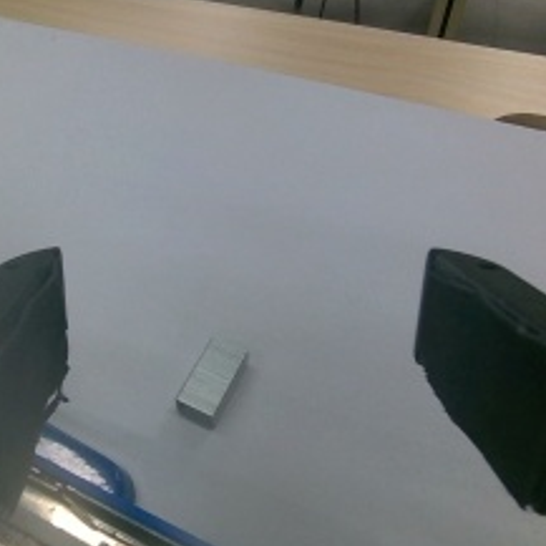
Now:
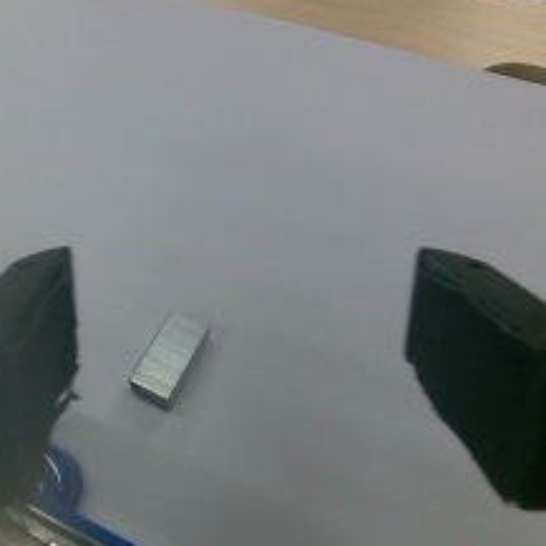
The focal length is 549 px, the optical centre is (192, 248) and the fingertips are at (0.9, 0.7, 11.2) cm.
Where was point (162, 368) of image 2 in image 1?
[206, 388]
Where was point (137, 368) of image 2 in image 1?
[182, 389]
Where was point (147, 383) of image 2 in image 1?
[192, 401]
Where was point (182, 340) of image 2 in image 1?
[223, 363]
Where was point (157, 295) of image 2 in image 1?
[198, 323]
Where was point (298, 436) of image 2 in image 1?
[333, 452]
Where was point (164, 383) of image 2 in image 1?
[208, 402]
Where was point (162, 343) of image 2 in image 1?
[205, 366]
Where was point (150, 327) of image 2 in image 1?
[194, 351]
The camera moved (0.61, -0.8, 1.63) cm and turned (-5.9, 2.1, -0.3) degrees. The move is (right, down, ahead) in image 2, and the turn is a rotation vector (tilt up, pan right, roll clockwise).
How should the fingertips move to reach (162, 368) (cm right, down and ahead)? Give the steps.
Match in image 1: (206, 388)
Lens distortion: small
Corrected for the turn = (206, 388) rotated by (5.9, -2.1, 0.3) degrees = (185, 329)
Disparity in y = 329 − 368 = -39 px
Pixels from centre = 329 − 248 = 81 px
Depth = (focal length × move down − pixels from centre × move ahead) ÷ disparity = (549 × (-0.8) − 81 × 1.63) ÷ (-39) = (-439.2 − 132.03) ÷ (-39) = -571.23 ÷ (-39) = 14.6 cm
Right of the camera = (x − centre x) × depth ÷ focal length = (162 − 192) × 14.6 ÷ 549 = -0.8 cm
Down from the camera = (y − centre y) × depth ÷ focal length = (368 − 248) × 14.6 ÷ 549 = 3.2 cm
Offset = (right, down, depth) − fingertips = (-0.8, 3.2, 14.6) − (0.9, 0.7, 11.2) = (-1.7, 2.5, 3.4) cm
Between the fingers? no
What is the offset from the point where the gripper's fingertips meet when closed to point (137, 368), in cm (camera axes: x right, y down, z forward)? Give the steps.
Match in image 1: (182, 389)
Lens distortion: small
Corrected for the turn = (182, 389) rotated by (5.9, -2.1, 0.3) degrees = (162, 330)
Disparity in y = 330 − 368 = -38 px
Pixels from centre = 330 − 248 = 82 px
Depth = (focal length × move down − pixels from centre × move ahead) ÷ disparity = (549 × (-0.8) − 82 × 1.63) ÷ (-38) = (-439.2 − 133.66) ÷ (-38) = -572.86 ÷ (-38) = 15.1 cm
Right of the camera = (x − centre x) × depth ÷ focal length = (137 − 192) × 15.1 ÷ 549 = -1.5 cm
Down from the camera = (y − centre y) × depth ÷ focal length = (368 − 248) × 15.1 ÷ 549 = 3.3 cm
Offset = (right, down, depth) − fingertips = (-1.5, 3.3, 15.1) − (0.9, 0.7, 11.2) = (-2.4, 2.6, 3.9) cm
Between the fingers? no
